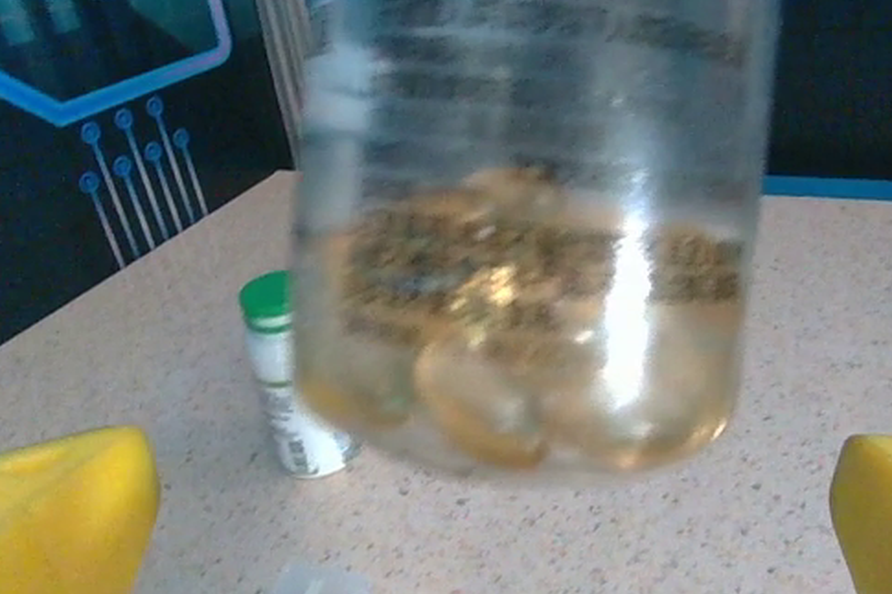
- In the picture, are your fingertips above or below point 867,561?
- The fingertips appear above point 867,561 in the picture.
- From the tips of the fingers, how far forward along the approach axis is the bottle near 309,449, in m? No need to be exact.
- Roughly 0.21 metres ahead of the tips.
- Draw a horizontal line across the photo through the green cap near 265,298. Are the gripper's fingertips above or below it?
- The gripper's fingertips appear below the green cap near 265,298 in the photo.
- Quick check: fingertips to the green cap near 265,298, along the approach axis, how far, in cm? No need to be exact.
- Approx. 22 centimetres.
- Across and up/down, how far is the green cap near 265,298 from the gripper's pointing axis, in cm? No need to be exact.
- It's 11 centimetres to the left and 13 centimetres down in the gripper's frame.
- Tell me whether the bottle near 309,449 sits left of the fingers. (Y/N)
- Y
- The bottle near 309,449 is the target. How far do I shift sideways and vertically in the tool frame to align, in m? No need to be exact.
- To line the gripper up with the bottle near 309,449 in its own frame, it should move 0.09 metres to the left and 0.21 metres down.
